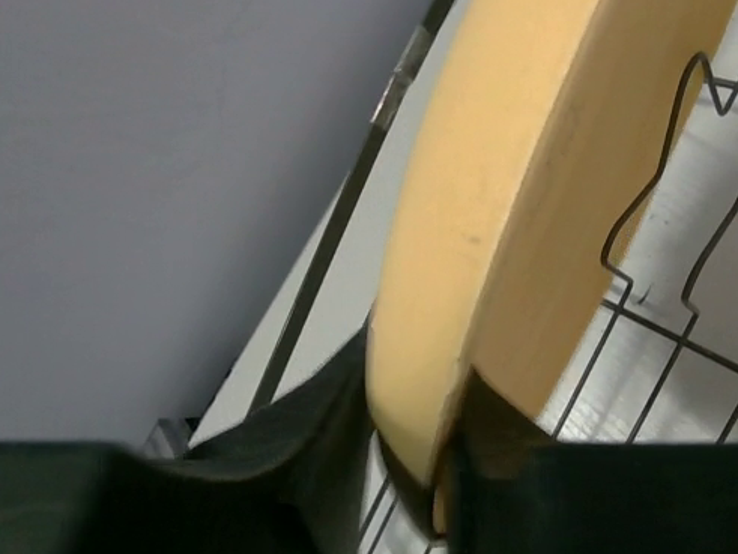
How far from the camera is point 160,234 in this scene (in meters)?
0.417

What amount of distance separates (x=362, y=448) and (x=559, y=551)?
0.077m

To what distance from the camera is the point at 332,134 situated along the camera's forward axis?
0.442 meters

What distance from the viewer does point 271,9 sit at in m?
0.368

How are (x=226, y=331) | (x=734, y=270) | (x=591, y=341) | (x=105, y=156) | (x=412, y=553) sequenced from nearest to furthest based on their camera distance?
(x=734, y=270) → (x=591, y=341) → (x=412, y=553) → (x=105, y=156) → (x=226, y=331)

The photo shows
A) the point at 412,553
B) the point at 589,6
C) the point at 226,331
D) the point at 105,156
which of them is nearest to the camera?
the point at 589,6

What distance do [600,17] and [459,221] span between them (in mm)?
33

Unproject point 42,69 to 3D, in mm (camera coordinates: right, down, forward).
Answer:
(-170, -109, 324)

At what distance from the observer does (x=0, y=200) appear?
351mm

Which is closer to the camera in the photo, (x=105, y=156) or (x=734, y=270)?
(x=734, y=270)

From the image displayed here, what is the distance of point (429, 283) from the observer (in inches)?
3.44

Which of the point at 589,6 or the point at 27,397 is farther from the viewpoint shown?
the point at 27,397

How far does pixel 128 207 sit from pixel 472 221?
356 millimetres

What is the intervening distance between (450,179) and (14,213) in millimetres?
349

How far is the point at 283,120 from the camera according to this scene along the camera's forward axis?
0.417m

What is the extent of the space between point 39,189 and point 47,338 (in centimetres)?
11.2

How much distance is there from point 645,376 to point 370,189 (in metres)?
0.219

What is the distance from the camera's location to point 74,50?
0.326 m

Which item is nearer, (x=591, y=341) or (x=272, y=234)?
(x=591, y=341)

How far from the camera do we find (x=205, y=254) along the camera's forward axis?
0.447m

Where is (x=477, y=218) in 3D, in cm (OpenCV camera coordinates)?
(1.5, -0.8, 8.2)

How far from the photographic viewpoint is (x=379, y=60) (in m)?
0.425

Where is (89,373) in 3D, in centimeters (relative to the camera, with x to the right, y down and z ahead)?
(-20.4, 7.0, 45.2)
